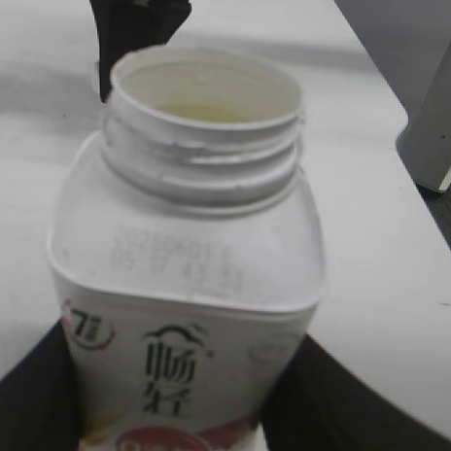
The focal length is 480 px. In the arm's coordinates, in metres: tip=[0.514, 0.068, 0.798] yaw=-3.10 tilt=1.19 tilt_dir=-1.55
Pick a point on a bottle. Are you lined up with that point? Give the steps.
Bottle: at (200, 353)
Where the gripper would land if lowered straight down: (161, 425)
Offset right in the image ≈ 0.002 m
Offset up in the image ≈ -0.020 m (measured in the arm's xy plane; from this camera angle, the point appears above the landing spot)
Image right, in the arm's axes = (cos(yaw), sin(yaw)) = (cos(-3.10), sin(-3.10)) = (-0.999, -0.042)
Image up, in the arm's axes = (-sin(yaw), cos(yaw)) = (0.042, -0.999)
Move = offset right * image right + offset up * image up = 0.002 * (-0.999, -0.042) + (-0.020) * (0.042, -0.999) = (-0.003, 0.020) m
Target = tip + move = (0.514, 0.068) + (-0.003, 0.020) = (0.511, 0.088) m
Distance to move = sqrt((-0.003)^2 + 0.020^2) = 0.02022 m
Lined up (within 0.02 m)? 0.02022 >= 0.02, so no
